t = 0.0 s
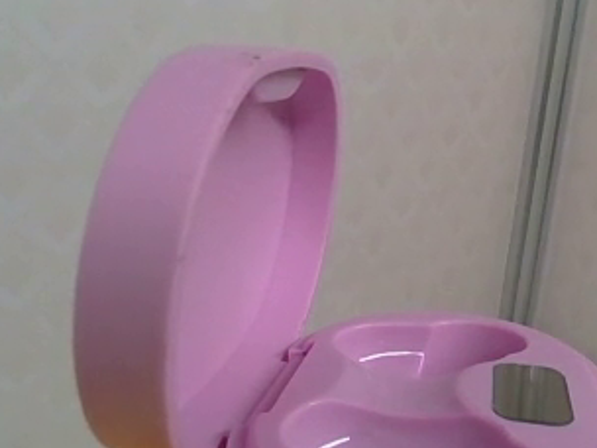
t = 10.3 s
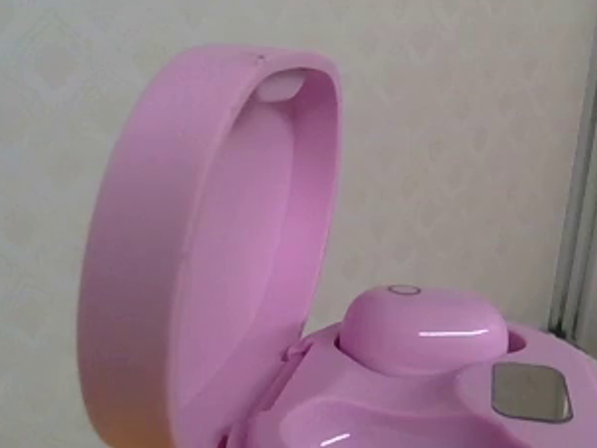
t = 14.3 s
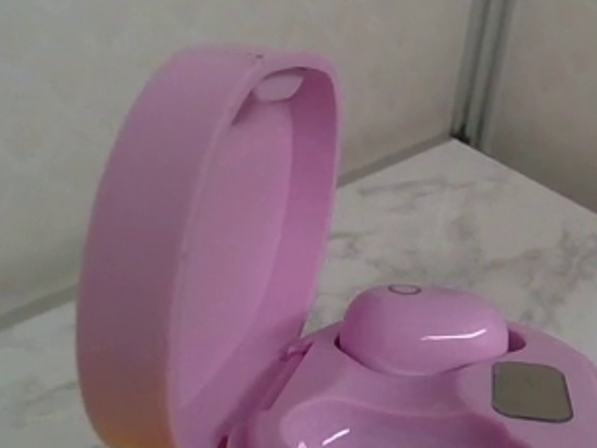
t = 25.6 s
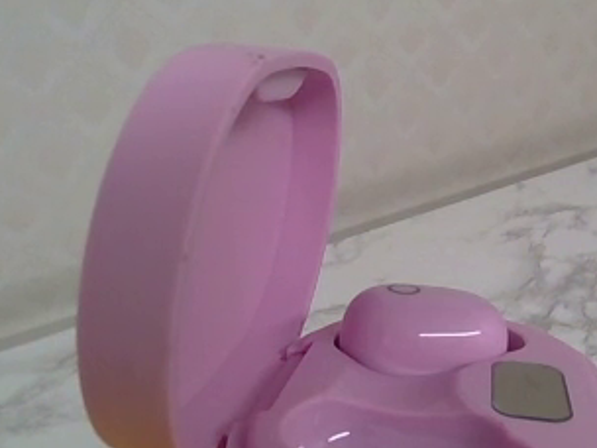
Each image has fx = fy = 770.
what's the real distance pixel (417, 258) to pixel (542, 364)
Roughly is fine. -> About 56 centimeters
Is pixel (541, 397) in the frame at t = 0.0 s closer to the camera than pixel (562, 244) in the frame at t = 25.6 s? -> Yes
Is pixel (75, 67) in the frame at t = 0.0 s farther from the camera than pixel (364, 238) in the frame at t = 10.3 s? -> No
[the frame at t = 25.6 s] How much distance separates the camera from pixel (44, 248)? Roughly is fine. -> About 59 centimeters
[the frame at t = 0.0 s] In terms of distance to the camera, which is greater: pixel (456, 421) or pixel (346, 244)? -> Pixel (346, 244)
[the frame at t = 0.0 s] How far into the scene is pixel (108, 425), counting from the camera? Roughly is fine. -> About 7 centimeters
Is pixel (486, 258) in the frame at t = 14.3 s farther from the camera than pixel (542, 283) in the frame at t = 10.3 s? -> No
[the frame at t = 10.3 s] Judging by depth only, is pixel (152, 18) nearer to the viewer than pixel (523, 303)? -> Yes
